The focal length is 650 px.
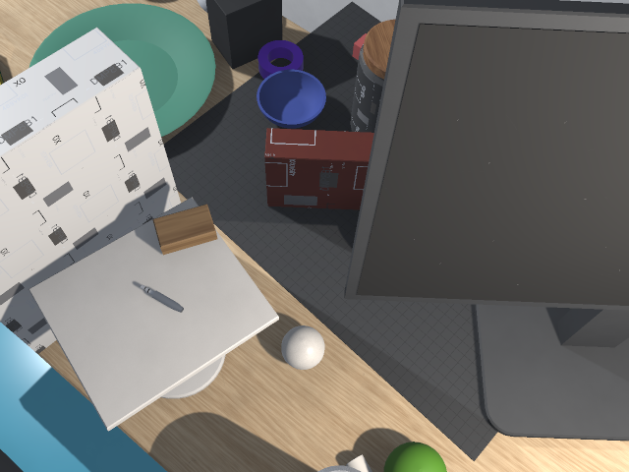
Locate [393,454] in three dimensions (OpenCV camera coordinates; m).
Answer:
(0.070, 0.194, 0.581)

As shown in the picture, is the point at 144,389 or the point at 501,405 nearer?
the point at 144,389

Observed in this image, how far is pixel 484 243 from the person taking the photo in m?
0.444

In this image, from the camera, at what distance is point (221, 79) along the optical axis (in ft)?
2.693

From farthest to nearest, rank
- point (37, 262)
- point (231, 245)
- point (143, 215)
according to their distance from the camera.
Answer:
1. point (231, 245)
2. point (143, 215)
3. point (37, 262)

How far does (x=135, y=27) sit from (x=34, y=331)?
0.423 m

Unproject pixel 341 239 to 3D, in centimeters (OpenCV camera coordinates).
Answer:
(3.0, 0.4, 72.1)

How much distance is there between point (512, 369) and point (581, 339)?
0.073 m

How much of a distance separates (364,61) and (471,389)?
0.351 meters

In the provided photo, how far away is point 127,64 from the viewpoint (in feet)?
1.571

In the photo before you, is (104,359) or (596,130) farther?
(104,359)

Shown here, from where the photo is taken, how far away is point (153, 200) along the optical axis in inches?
24.16

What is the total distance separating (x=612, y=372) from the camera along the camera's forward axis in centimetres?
65.2

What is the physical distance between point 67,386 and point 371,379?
2.989 ft

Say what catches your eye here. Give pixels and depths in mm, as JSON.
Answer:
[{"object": "block", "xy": [185, 229], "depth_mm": 555}, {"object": "bowl", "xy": [291, 98], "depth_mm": 803}, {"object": "box", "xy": [73, 169], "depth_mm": 501}]

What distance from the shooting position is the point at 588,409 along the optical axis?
63.4 centimetres

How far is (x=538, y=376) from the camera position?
25.49 inches

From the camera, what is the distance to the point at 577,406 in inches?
25.00
